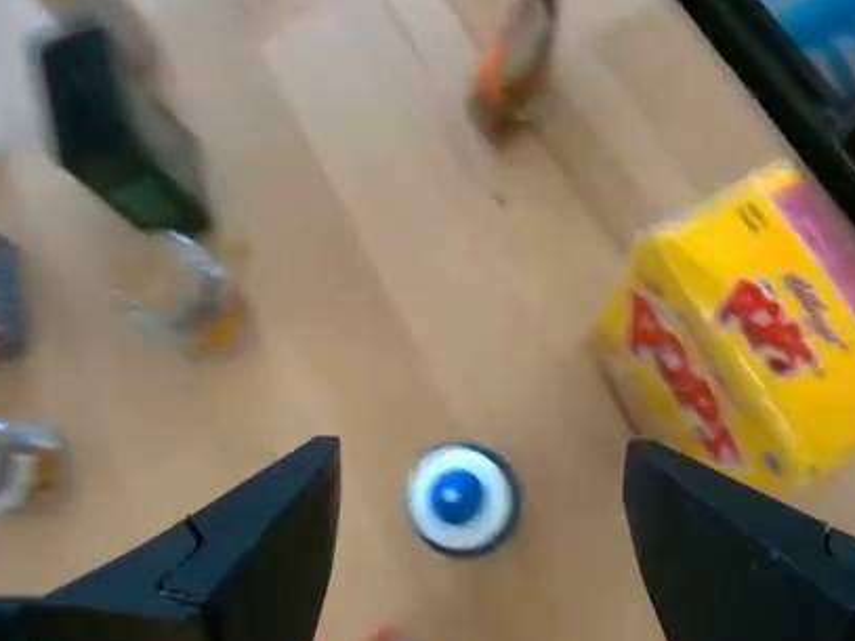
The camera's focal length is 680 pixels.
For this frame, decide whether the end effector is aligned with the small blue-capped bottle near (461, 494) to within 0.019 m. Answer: No.
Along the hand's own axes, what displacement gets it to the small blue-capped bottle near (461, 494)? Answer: 0.001 m to the right; 0.043 m down; 0.060 m forward.
